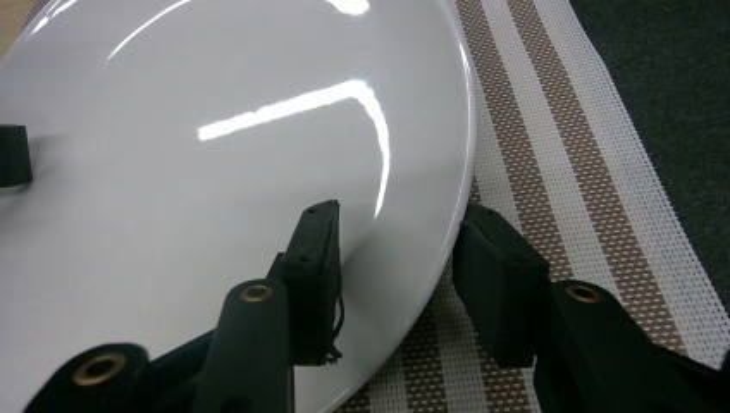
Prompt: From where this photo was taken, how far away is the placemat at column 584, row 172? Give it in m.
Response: The placemat at column 584, row 172 sits about 0.134 metres away.

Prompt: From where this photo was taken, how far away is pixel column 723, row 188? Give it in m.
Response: Pixel column 723, row 188 sits about 0.691 metres away.

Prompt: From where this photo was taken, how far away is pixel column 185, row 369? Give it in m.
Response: Pixel column 185, row 369 sits about 0.063 metres away.

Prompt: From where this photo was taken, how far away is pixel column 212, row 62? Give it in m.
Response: Pixel column 212, row 62 sits about 0.163 metres away.

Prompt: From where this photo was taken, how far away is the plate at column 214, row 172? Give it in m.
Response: The plate at column 214, row 172 sits about 0.139 metres away.

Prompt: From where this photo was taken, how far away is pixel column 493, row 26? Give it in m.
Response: Pixel column 493, row 26 sits about 0.172 metres away.

